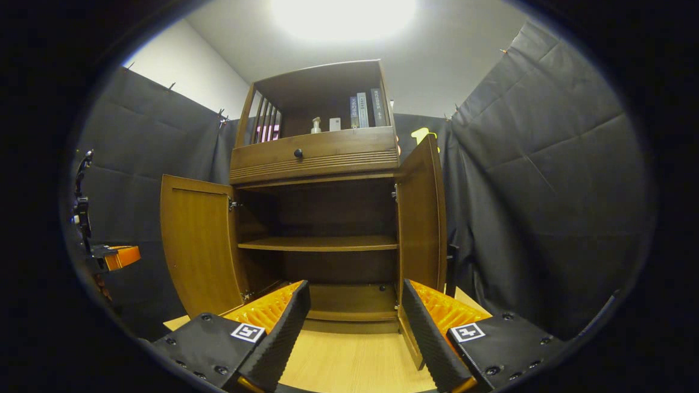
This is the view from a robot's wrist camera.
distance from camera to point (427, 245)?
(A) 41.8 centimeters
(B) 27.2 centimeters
B
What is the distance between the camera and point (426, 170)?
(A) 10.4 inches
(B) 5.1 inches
A
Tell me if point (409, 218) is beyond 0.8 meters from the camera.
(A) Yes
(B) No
B
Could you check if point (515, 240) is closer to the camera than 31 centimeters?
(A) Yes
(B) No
B
